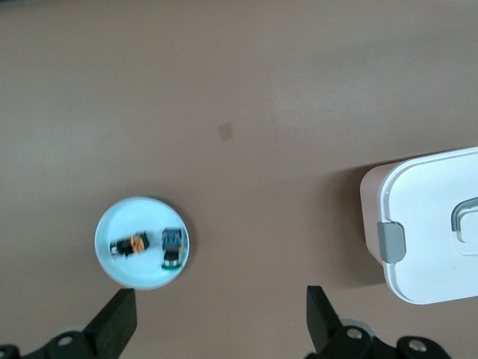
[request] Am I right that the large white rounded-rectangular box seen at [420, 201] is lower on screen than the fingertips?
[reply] No.
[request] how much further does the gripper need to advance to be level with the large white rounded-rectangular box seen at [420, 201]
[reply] 0.264 meters.
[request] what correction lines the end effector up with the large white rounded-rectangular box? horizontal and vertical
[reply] 0.276 meters right; 0.011 meters up.
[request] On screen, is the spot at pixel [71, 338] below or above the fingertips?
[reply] Below.
